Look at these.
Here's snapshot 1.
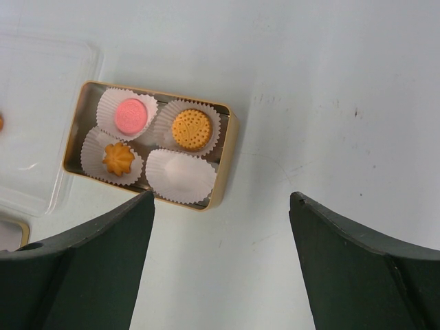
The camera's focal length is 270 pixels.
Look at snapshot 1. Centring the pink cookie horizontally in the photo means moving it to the right.
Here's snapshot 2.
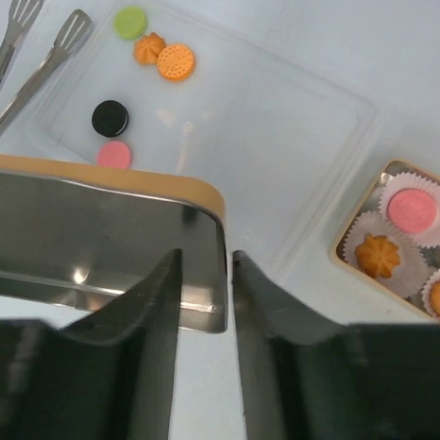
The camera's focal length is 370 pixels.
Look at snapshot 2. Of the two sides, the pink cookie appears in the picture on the right.
